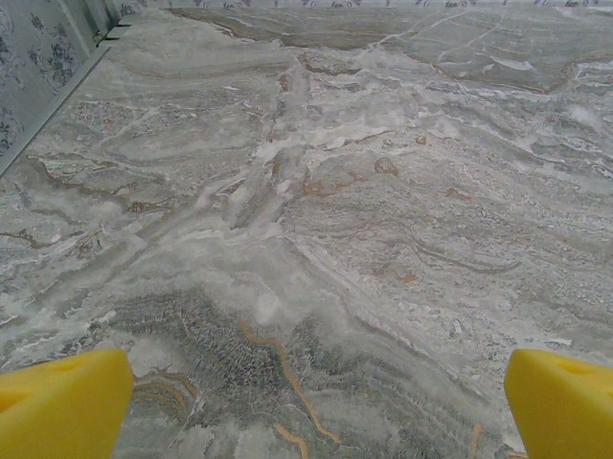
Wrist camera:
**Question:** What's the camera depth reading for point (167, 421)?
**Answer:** About 14.1 centimeters.

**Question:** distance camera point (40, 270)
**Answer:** About 18.6 centimeters.

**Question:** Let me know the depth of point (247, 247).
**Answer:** About 18.9 centimeters.

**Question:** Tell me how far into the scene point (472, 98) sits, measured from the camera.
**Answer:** About 25.9 centimeters.

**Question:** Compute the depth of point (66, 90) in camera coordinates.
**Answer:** About 28.8 centimeters.

